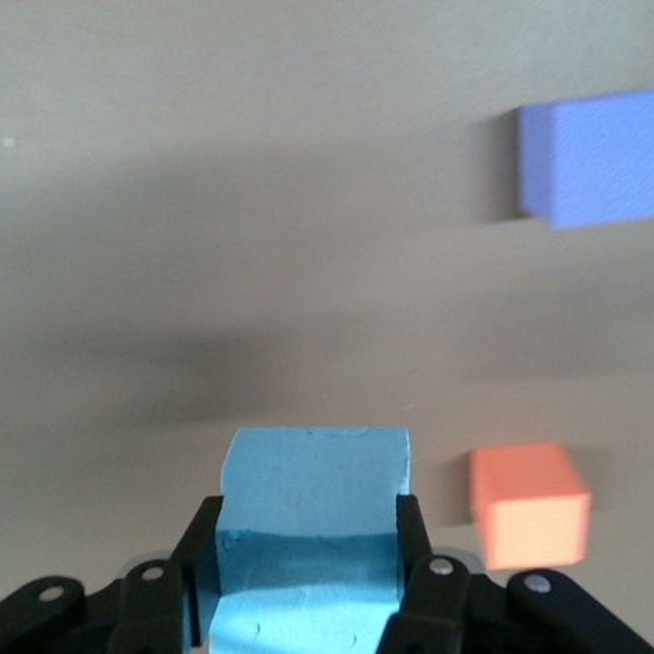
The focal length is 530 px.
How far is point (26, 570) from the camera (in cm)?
46.3
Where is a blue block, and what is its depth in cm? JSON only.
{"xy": [597, 157], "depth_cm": 25.8}
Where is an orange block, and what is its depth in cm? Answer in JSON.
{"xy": [527, 493], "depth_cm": 35.5}
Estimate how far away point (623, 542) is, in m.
0.435
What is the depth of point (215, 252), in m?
0.345
